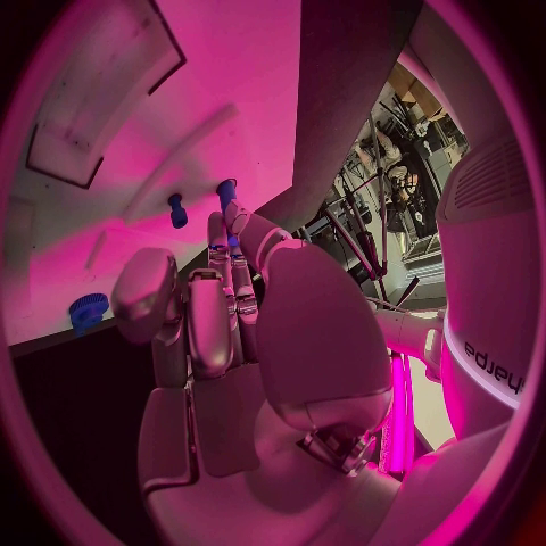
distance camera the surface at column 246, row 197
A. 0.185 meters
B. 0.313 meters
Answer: A
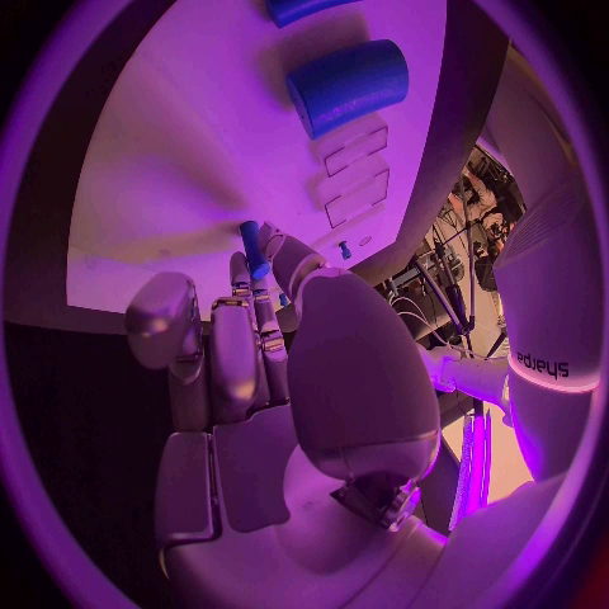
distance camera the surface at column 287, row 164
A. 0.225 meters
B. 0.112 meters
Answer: B
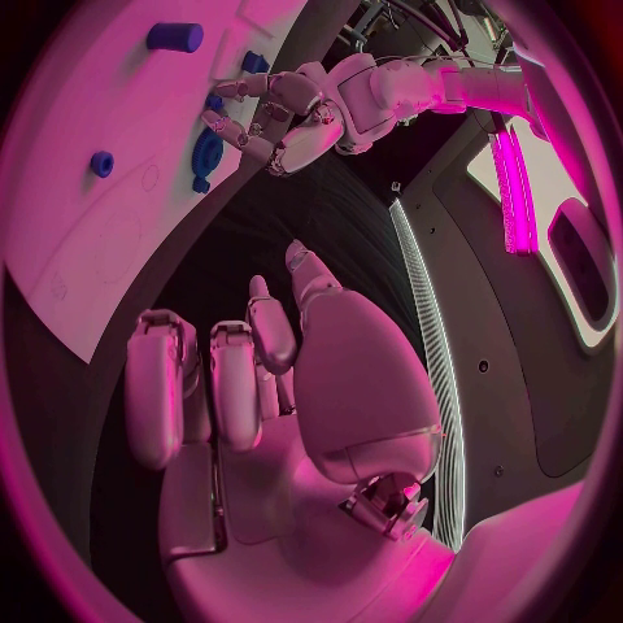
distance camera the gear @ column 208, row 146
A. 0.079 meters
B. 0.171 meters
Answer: B
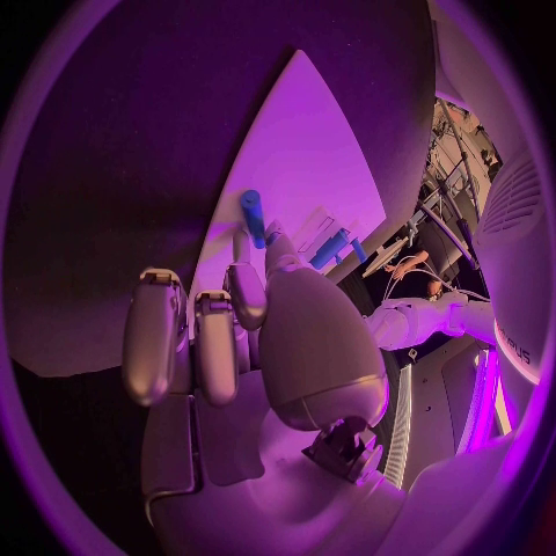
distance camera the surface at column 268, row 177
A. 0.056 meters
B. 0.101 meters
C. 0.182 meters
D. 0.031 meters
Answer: B
